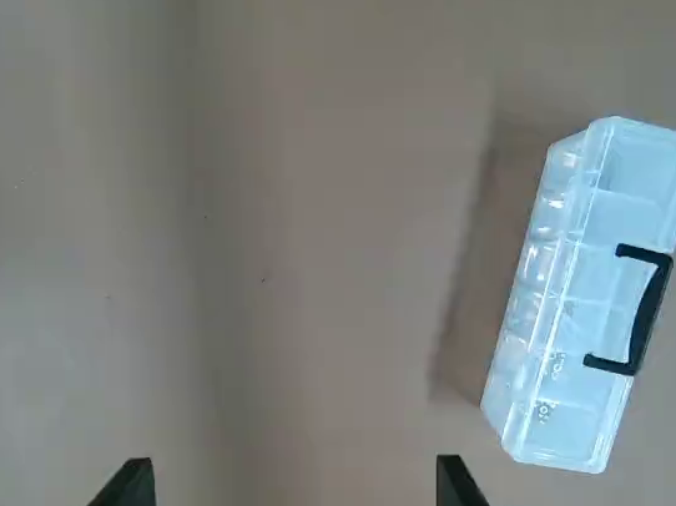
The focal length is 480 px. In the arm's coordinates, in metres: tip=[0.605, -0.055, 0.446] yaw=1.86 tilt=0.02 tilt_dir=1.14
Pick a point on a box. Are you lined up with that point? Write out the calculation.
Box: at (586, 363)
Spot straight below the gripper: (313, 287)
Offset right in the image ≈ 0.283 m
Offset up in the image ≈ -0.069 m
Image right, in the arm's axes = (cos(yaw), sin(yaw)) = (cos(1.86), sin(1.86)) = (-0.285, 0.958)
Image up, in the arm's axes = (-sin(yaw), cos(yaw)) = (-0.958, -0.285)
Move = offset right * image right + offset up * image up = 0.283 * (-0.285, 0.958) + (-0.069) * (-0.958, -0.285) = (-0.015, 0.291) m
Target = tip + move = (0.605, -0.055) + (-0.015, 0.291) = (0.590, 0.236) m
Distance to move = sqrt((-0.015)^2 + 0.291^2) = 0.291 m
Lined up (within 0.02 m)? 0.291 >= 0.02, so no
